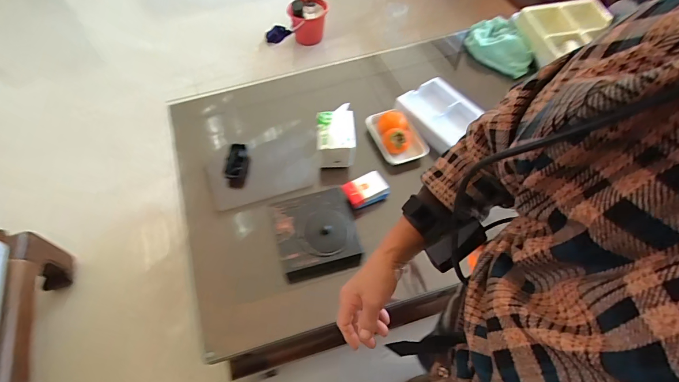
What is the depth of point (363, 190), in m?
0.83
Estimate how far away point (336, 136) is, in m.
0.86
